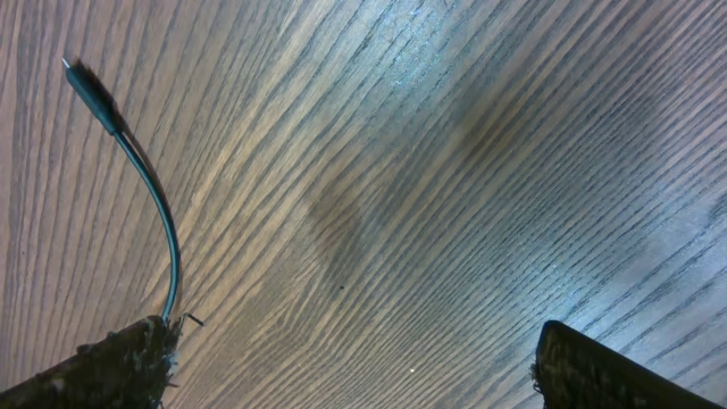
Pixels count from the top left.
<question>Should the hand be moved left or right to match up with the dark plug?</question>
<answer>Left</answer>
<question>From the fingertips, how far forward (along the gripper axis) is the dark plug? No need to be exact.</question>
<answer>Approx. 5 inches</answer>
